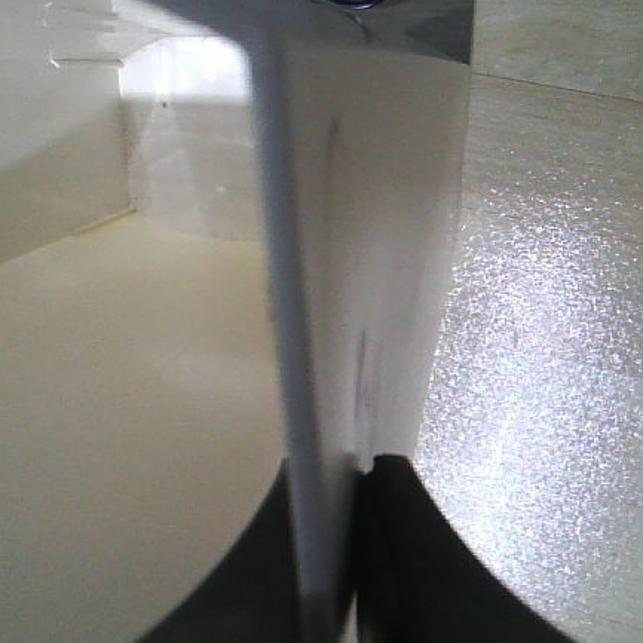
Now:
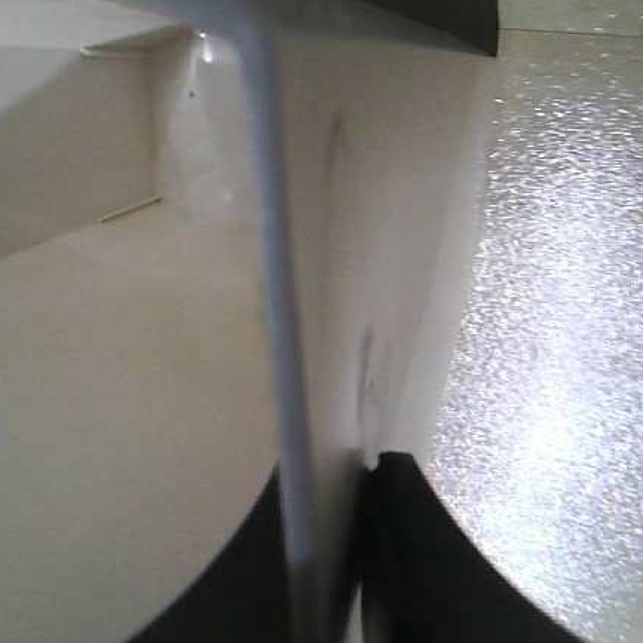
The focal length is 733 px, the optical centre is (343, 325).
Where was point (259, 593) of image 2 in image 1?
on the gripper
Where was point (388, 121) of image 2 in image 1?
moved
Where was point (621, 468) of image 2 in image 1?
[577, 444]
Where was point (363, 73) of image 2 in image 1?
moved
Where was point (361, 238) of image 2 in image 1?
moved
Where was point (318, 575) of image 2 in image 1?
on the gripper
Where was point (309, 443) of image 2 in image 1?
on the gripper
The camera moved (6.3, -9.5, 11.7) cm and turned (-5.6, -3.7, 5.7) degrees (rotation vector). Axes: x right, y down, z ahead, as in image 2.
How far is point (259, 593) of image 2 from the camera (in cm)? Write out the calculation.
In image 1: it moves with the camera, so can't triangulate
Estimated depth ≈ 6.6 cm
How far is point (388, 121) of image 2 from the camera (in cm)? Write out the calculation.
In image 1: it moved, so can't triangulate
Estimated depth ≈ 8.6 cm
